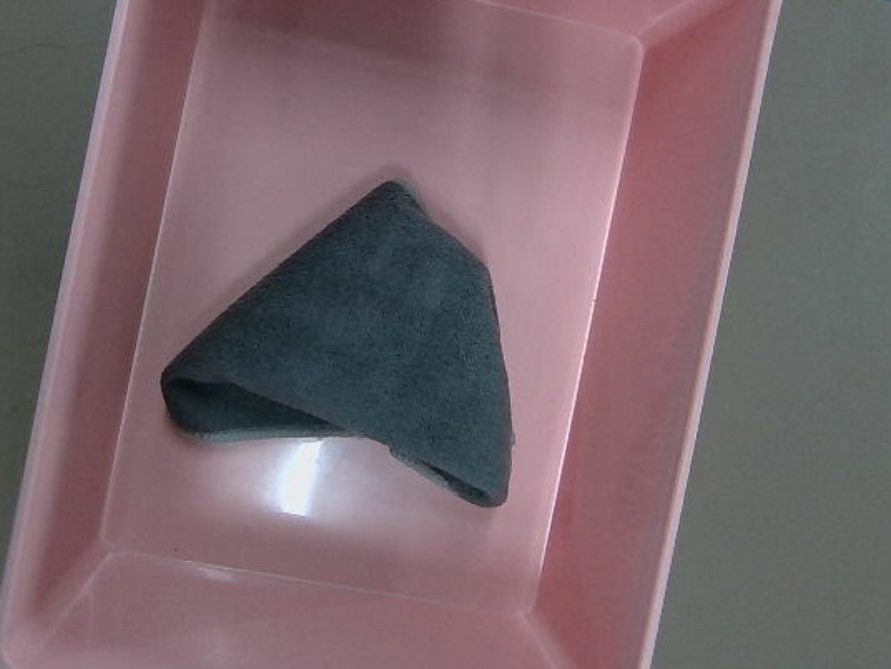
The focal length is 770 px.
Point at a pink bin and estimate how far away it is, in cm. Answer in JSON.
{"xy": [534, 52], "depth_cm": 39.5}
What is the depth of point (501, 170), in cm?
39.6
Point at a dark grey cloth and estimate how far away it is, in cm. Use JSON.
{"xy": [368, 336], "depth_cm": 36.1}
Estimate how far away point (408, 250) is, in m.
0.368
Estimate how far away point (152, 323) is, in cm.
38.3
